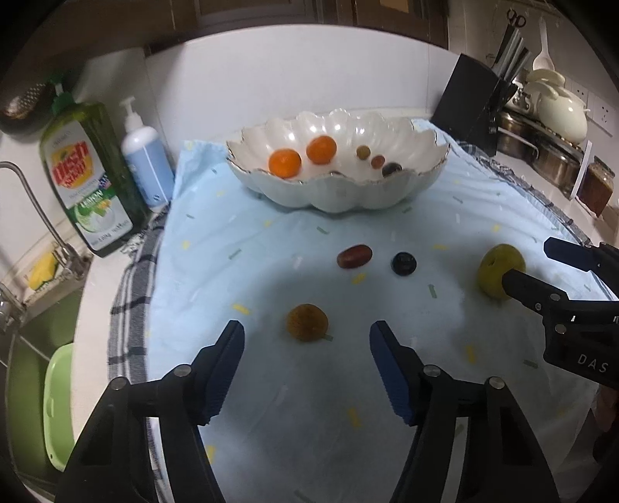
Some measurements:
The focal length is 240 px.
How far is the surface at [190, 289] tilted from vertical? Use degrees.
90

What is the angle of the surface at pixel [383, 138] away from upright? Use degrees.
43

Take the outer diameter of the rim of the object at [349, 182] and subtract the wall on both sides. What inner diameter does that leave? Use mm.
272

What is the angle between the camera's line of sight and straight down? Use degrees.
45

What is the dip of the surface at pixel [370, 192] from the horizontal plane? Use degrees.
65

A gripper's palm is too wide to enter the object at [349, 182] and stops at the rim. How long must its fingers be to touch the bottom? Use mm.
62

